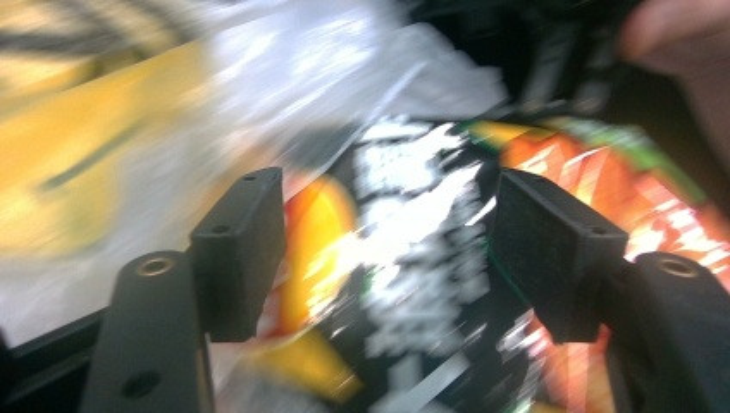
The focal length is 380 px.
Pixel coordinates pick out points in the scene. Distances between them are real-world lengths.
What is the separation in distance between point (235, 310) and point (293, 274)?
0.126 ft

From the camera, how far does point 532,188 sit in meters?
0.10

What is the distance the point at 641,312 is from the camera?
0.07 m

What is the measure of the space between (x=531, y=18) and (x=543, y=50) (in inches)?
0.74

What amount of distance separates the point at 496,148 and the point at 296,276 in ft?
0.28

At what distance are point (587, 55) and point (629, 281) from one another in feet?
0.45

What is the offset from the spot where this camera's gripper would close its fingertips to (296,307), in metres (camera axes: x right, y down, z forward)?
(-0.025, 0.035, 0.006)

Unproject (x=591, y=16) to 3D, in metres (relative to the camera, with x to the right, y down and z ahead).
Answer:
(0.102, -0.086, 0.166)

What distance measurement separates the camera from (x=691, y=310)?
0.205ft

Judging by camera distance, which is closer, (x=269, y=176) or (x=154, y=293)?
(x=154, y=293)

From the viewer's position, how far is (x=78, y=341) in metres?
0.06

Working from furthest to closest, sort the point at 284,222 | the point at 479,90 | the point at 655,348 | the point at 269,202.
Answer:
the point at 479,90 → the point at 284,222 → the point at 269,202 → the point at 655,348

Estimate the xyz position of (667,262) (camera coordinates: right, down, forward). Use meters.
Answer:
(0.061, 0.011, 0.075)

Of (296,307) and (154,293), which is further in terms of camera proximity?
(296,307)

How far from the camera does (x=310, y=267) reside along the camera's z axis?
0.11 m

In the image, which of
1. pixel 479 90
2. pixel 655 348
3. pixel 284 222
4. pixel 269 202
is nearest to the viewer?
pixel 655 348

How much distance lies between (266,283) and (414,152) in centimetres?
7.5

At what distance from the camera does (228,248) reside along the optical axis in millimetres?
69

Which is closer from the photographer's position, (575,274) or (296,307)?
(575,274)

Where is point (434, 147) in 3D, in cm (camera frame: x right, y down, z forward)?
(2.6, -2.2, 13.8)

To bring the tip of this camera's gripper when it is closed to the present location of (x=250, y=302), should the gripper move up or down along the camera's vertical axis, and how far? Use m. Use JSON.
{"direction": "down", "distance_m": 0.024}

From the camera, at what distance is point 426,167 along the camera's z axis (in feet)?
0.44

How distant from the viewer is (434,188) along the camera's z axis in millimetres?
132

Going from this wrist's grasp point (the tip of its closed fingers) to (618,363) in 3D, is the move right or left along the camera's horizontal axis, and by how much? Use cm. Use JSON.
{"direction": "right", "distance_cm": 4.3}

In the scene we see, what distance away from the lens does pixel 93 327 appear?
0.211ft

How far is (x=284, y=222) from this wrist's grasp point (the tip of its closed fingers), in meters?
0.03
